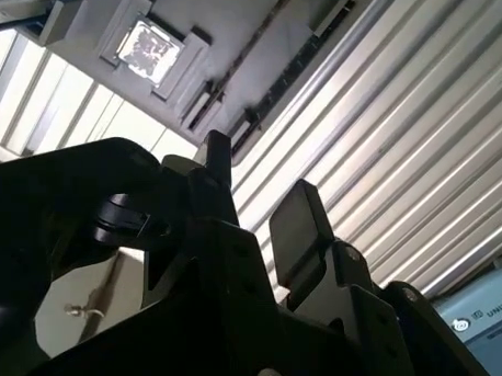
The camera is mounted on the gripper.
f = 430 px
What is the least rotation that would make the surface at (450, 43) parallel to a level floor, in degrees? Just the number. 0
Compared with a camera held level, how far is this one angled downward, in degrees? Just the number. 61
